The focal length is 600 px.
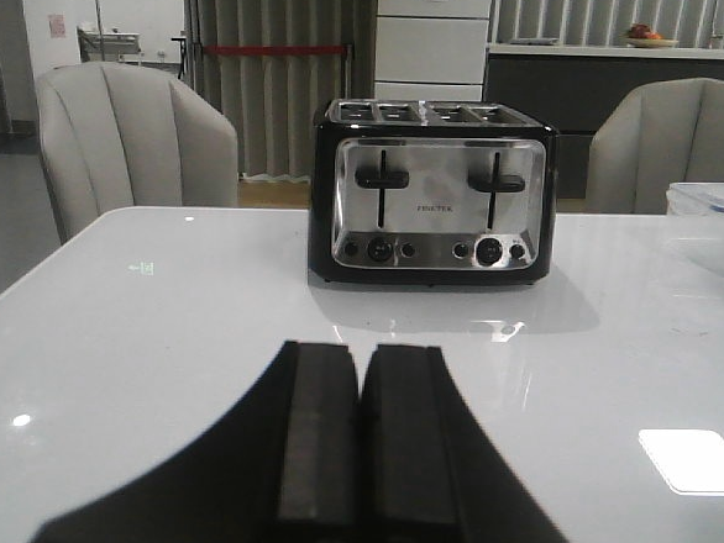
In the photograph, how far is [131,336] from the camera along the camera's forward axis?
546 mm

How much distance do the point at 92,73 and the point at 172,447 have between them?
1243 millimetres

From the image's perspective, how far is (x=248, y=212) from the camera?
2.974ft

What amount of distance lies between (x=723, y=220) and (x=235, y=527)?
30.67 inches

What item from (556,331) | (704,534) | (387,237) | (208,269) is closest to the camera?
(704,534)

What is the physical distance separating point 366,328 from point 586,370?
0.19 meters

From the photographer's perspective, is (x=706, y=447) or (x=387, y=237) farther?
(x=387, y=237)

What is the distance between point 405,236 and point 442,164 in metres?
0.08

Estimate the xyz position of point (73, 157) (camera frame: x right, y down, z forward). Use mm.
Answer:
(-612, -243, 1288)

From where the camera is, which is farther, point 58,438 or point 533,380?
point 533,380

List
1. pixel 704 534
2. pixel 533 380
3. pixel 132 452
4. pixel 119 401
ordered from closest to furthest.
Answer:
pixel 704 534 < pixel 132 452 < pixel 119 401 < pixel 533 380

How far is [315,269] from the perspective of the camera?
655mm

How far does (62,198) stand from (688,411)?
1.23 meters

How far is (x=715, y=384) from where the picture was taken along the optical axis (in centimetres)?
49.5

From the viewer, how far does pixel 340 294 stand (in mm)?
641

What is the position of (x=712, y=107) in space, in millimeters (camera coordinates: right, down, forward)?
(913, -427, 1577)

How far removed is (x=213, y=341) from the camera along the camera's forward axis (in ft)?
1.78

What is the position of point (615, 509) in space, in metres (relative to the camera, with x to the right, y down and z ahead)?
(0.150, 0.140, 0.365)

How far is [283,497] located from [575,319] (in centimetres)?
57.0

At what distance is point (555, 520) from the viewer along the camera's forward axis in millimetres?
356

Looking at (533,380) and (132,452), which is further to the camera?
(533,380)

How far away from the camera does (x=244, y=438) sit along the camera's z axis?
0.08 m

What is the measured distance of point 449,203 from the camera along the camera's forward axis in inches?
24.62
